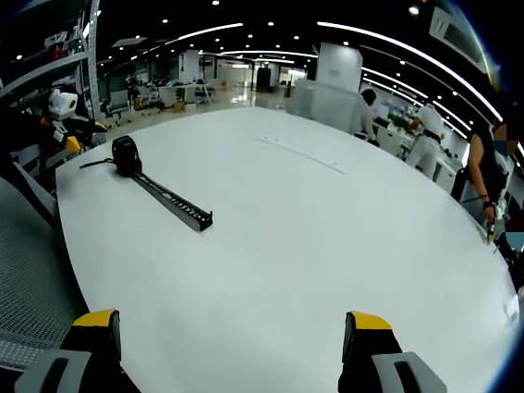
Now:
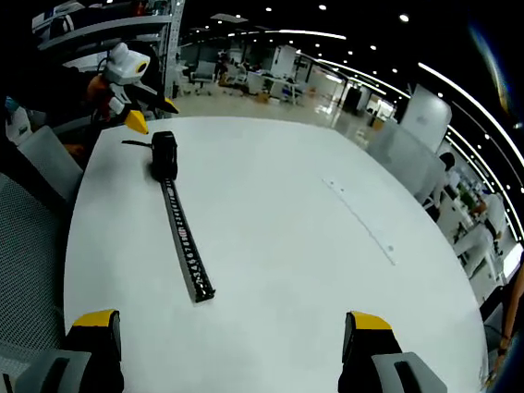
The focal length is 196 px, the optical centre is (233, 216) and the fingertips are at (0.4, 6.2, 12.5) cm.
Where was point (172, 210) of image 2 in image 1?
[151, 188]
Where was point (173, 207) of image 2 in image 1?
[151, 186]
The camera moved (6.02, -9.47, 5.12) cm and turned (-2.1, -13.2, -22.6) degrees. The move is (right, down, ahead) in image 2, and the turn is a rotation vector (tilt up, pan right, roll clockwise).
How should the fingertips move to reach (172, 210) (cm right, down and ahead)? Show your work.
In image 1: (151, 188)
Lens distortion: too large to triangulate
Estimated depth ≈ 30.9 cm
Right of the camera ≈ -10.0 cm
Down from the camera ≈ -1.0 cm
From the fingertips = (right, down, depth) - fingertips = (-10.0, -1.0, 30.9) - (0.4, 6.2, 12.5) = (-10.4, -7.2, 18.4) cm
Between the fingers? no
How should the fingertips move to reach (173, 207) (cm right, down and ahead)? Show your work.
In image 1: (151, 186)
Lens distortion: too large to triangulate
Estimated depth ≈ 31.5 cm
Right of the camera ≈ -10.1 cm
Down from the camera ≈ -1.5 cm
From the fingertips = (right, down, depth) - fingertips = (-10.1, -1.5, 31.5) - (0.4, 6.2, 12.5) = (-10.5, -7.7, 19.0) cm
Between the fingers? no
